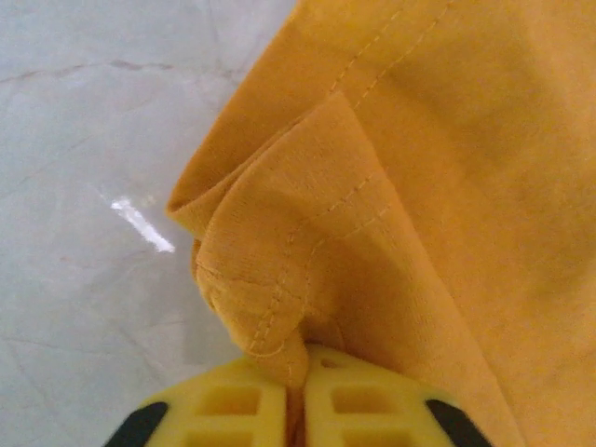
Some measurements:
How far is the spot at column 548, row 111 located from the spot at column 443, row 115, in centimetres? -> ~2.5cm
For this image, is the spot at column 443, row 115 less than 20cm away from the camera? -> yes
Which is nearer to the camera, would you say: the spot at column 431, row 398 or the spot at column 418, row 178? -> the spot at column 431, row 398
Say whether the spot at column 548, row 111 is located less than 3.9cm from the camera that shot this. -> no
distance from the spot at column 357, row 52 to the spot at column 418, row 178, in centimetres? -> ~3.1cm
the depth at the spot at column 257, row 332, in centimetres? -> ~6.9cm
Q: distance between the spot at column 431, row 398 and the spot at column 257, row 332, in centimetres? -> ~3.3cm
